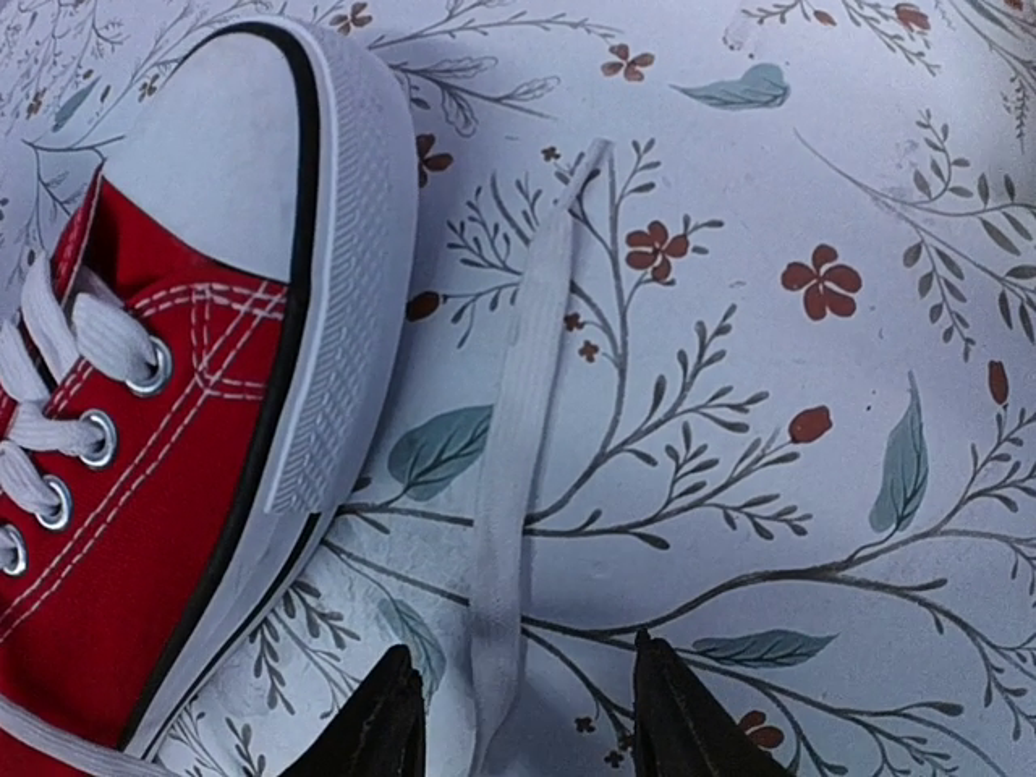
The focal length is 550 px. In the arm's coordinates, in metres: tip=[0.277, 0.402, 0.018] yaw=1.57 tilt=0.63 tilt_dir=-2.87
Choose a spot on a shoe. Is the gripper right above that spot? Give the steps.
Shoe: at (199, 347)
Spot straight below the gripper: (535, 655)
Offset right in the image ≈ -0.044 m
Offset up in the image ≈ 0.056 m
Image right, in the arm's axes = (cos(yaw), sin(yaw)) = (cos(1.57), sin(1.57)) = (0.001, 1.000)
Image up, in the arm's axes = (-sin(yaw), cos(yaw)) = (-1.000, 0.001)
Move = offset right × image right + offset up × image up = -0.044 × (0.001, 1.000) + 0.056 × (-1.000, 0.001) = (-0.056, -0.044) m
New position = tip + move = (0.277, 0.402) + (-0.056, -0.044) = (0.221, 0.358) m
Length of the move = √((-0.056)² + (-0.044)²) = 0.071 m
Lined up (within 0.02 m)? 0.071 ≥ 0.02, so no
